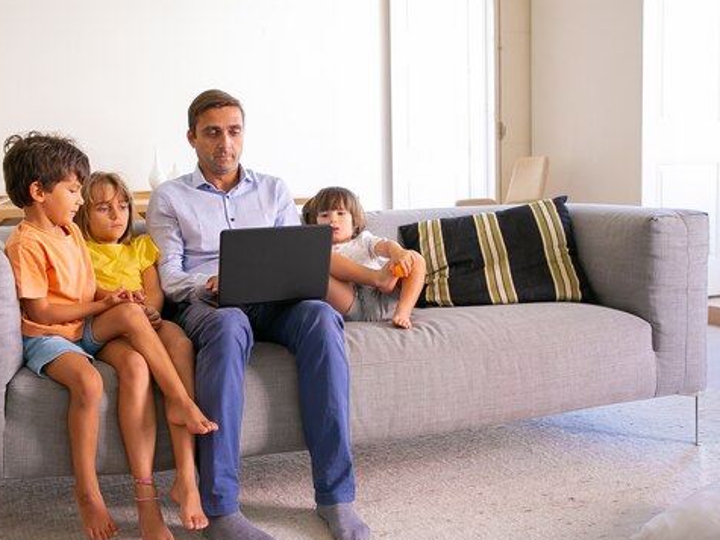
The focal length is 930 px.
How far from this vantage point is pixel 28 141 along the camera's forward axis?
2.16m

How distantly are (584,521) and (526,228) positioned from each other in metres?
1.03

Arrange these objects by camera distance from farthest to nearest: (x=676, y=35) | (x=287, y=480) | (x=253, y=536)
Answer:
1. (x=676, y=35)
2. (x=287, y=480)
3. (x=253, y=536)

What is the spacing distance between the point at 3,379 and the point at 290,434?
640mm

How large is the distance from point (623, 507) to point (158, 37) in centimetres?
449

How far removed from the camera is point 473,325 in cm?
242

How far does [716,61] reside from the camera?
4.84 metres

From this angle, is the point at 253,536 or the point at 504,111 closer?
the point at 253,536

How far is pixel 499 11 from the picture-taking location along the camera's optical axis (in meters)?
5.55

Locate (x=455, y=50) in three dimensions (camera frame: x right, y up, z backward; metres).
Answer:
(0.66, 1.51, -6.41)

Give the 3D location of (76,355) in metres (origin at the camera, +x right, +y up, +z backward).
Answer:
(-0.62, -0.19, -2.01)

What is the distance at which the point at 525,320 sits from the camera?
2484mm

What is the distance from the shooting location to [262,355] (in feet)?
7.10

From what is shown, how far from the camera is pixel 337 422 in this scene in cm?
208

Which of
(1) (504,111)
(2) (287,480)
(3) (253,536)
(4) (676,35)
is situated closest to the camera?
(3) (253,536)

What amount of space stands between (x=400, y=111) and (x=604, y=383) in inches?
160

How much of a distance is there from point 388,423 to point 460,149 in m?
4.47

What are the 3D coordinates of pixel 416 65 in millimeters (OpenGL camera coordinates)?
(381, 1386, -6319)

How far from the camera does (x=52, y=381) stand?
6.57 feet

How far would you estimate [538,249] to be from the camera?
9.25 feet

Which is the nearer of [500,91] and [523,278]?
[523,278]

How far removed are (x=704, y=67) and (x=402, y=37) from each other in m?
2.12

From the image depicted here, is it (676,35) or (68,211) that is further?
(676,35)
